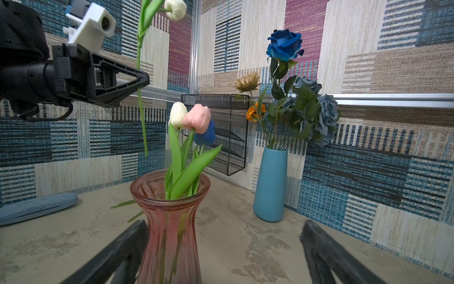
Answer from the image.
<question>Using the usual image convention with the origin at the top-left corner, which has a smaller row index: the pink tulip at (196, 120) or the blue vase?</question>
<answer>the pink tulip</answer>
<question>If you rescaled a life-size picture of the blue vase to the real size of the pink tulip at (196, 120), would it get smaller?</question>
<answer>yes</answer>
<question>If the pink tulip at (196, 120) and the blue vase were packed into a tray keeping their left-to-right order from the photo, which end would the blue vase go in, left or right?</question>
<answer>right</answer>
<question>Which direction should the blue tulip at (205, 139) be pushed, toward the camera or away from the camera, so it ends up the same distance from the lens as the blue vase?</question>
<answer>away from the camera</answer>
<question>Which of the pink tulip at (196, 120) or the blue vase would a right-to-left scan of the image pass over first?</question>
<answer>the blue vase</answer>
<question>Would the camera flash's light be weaker by the time it reached the blue vase than at the blue tulip at (205, 139)?</question>
<answer>yes</answer>
